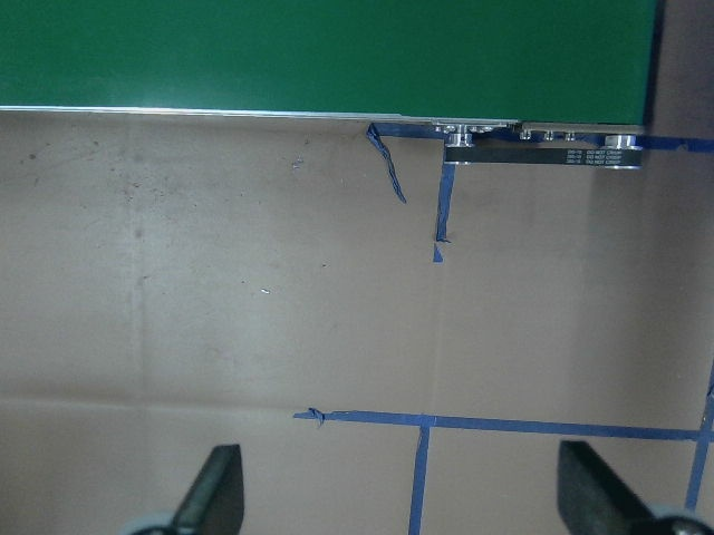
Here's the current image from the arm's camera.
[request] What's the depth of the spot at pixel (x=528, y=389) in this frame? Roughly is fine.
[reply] 44 centimeters
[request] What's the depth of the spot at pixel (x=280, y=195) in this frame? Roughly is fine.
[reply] 41 centimeters
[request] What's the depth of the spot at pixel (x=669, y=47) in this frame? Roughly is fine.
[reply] 39 centimeters
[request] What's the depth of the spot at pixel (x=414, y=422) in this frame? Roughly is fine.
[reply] 45 centimeters
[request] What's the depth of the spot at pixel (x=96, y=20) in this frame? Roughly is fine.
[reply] 33 centimeters
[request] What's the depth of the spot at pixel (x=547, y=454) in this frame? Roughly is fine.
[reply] 45 centimeters
